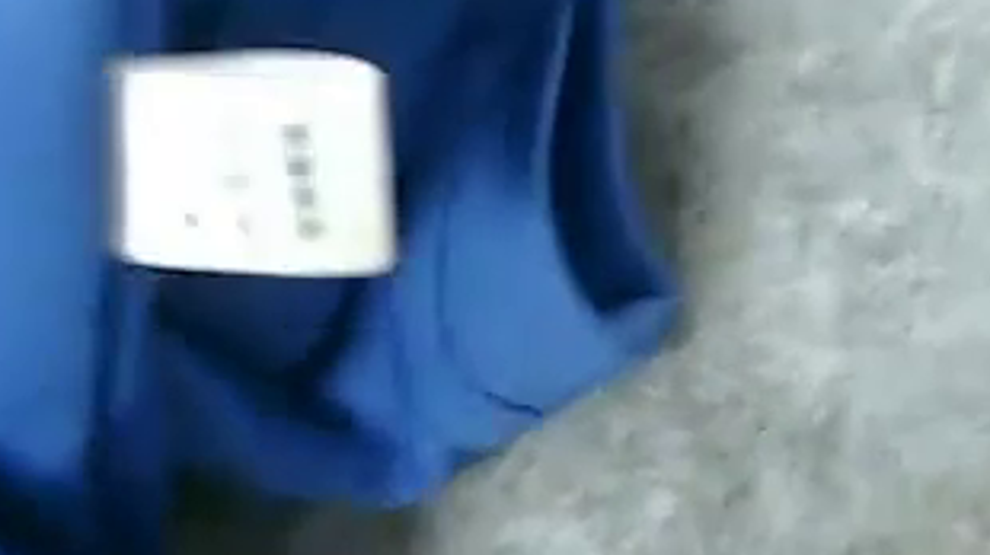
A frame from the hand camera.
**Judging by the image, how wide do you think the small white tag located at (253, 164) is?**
About 1.7 cm, judging by the image.

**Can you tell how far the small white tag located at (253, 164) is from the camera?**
Somewhere near 8.7 cm.

